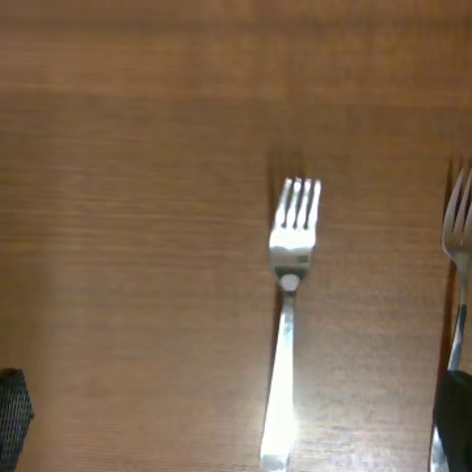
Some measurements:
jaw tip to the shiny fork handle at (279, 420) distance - 196 millimetres
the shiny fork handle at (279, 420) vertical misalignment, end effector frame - down 148 millimetres
